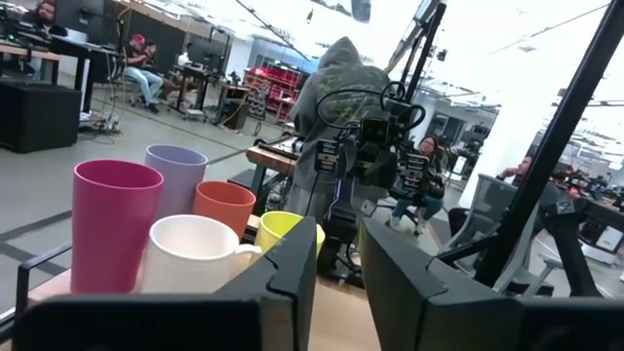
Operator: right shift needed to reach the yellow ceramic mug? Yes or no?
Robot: no
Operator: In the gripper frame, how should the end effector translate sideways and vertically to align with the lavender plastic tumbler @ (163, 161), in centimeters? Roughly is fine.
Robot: 20 cm to the left, 6 cm down
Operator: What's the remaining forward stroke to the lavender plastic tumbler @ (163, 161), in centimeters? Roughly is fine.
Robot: 27 cm
